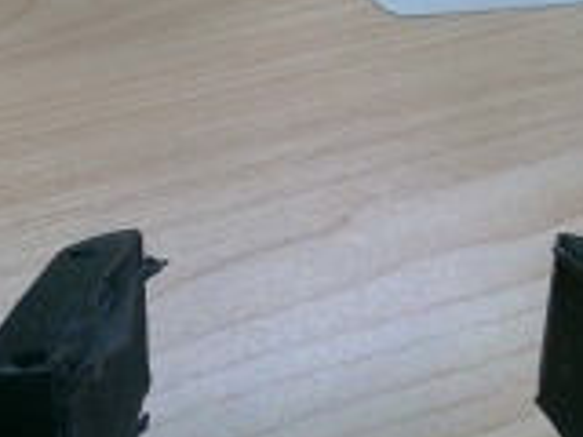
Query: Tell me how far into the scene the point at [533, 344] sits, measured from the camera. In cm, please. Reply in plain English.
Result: Its depth is about 17.9 centimetres.
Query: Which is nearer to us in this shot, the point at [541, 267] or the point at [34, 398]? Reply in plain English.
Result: The point at [34, 398].
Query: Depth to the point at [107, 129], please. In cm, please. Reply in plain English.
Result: About 19.0 centimetres from the camera.
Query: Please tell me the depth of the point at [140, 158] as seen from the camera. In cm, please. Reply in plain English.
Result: Roughly 18.7 centimetres.
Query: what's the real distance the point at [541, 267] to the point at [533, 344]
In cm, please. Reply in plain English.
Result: Roughly 2.2 centimetres in a straight line.
